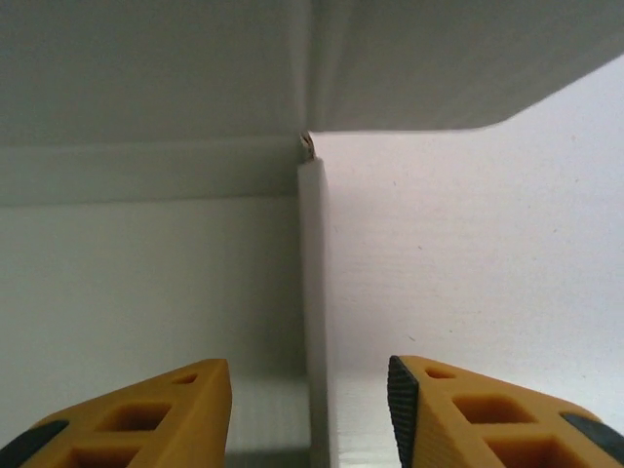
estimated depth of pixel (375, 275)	0.129m.
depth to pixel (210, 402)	0.077m.
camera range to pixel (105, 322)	0.124m.
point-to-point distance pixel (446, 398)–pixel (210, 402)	0.046m.
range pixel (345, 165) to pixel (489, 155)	0.051m.
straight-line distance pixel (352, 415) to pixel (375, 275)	0.047m.
